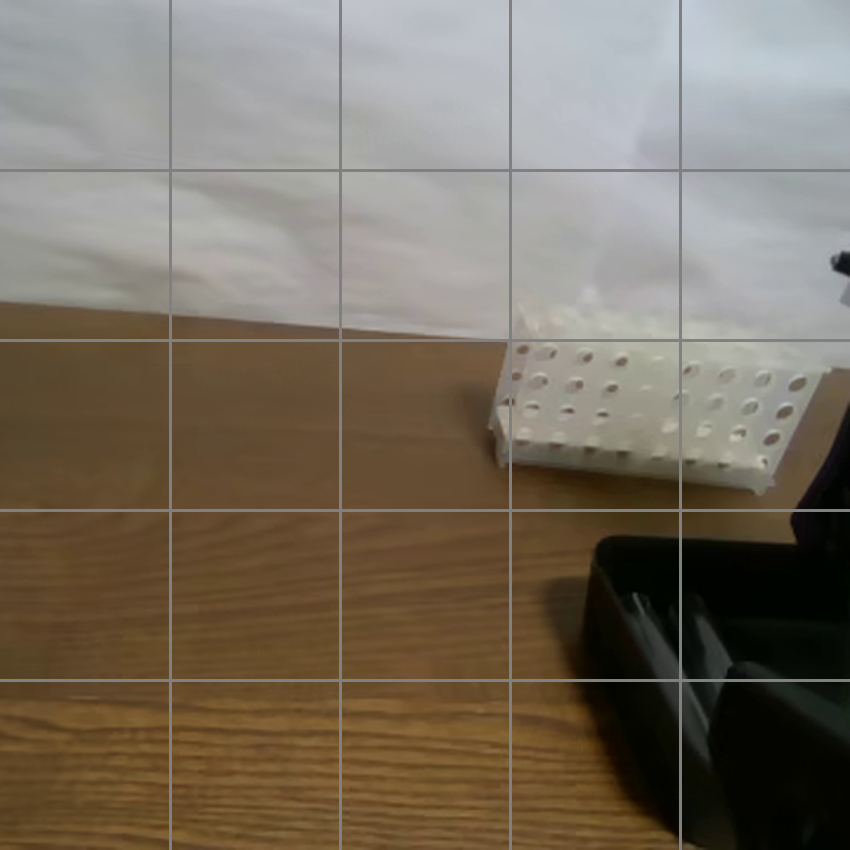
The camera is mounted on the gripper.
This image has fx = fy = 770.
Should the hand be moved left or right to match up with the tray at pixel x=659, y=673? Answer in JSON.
{"result": "right"}
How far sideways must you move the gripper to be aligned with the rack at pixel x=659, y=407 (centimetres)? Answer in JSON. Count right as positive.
{"right_cm": 19.5}
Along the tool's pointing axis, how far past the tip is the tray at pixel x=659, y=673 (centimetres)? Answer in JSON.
{"result_cm": 15.4}
